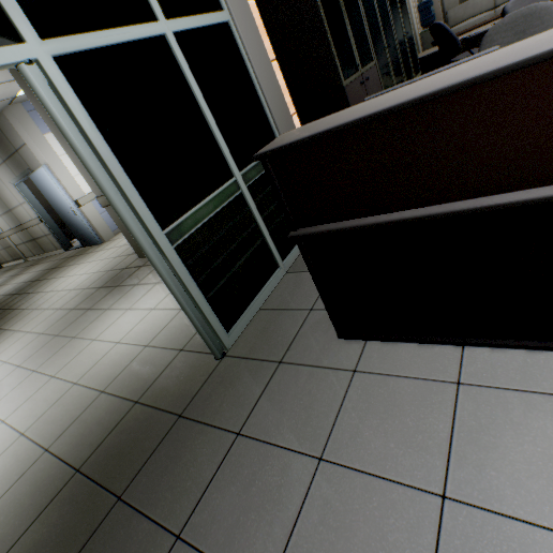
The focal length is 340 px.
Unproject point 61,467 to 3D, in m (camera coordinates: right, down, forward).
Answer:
(-1.38, 1.23, 2.20)

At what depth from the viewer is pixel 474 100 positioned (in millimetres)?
1106

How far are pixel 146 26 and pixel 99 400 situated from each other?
265 cm

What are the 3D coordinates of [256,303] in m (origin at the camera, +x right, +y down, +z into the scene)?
(-0.16, 0.22, 2.79)

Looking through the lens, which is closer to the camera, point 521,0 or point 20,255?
point 521,0

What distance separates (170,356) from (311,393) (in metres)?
1.38

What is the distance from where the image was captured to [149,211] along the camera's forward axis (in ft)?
6.72

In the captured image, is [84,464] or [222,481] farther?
[84,464]

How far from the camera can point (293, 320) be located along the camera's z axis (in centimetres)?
248

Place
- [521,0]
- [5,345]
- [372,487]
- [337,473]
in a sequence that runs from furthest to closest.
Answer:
[5,345] > [521,0] > [337,473] > [372,487]

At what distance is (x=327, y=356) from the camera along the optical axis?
2.05m

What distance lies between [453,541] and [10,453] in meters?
2.99

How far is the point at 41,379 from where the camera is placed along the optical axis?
3.40m

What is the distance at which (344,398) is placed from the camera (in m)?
1.76

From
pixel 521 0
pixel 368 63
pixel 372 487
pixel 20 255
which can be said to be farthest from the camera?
pixel 20 255

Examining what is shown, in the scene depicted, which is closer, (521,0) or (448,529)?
(448,529)

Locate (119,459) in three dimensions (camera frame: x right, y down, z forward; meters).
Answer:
(-0.94, 1.09, 2.05)

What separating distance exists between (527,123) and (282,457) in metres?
1.62

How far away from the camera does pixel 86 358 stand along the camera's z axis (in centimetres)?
338

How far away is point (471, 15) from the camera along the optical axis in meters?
10.1

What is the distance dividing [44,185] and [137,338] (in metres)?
6.66

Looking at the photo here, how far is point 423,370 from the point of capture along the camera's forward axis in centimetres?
170

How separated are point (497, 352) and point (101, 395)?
2716mm
